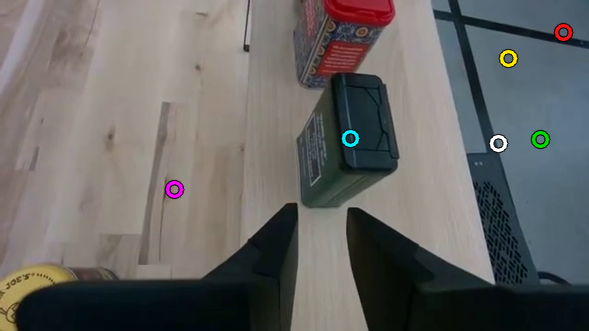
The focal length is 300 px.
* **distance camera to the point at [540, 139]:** 1.5 m
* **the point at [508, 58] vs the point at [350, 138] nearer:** the point at [350, 138]
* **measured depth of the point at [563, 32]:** 1.9 m
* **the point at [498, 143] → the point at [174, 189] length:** 1.6 m
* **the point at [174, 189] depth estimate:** 0.3 m
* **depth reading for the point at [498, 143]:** 1.4 m
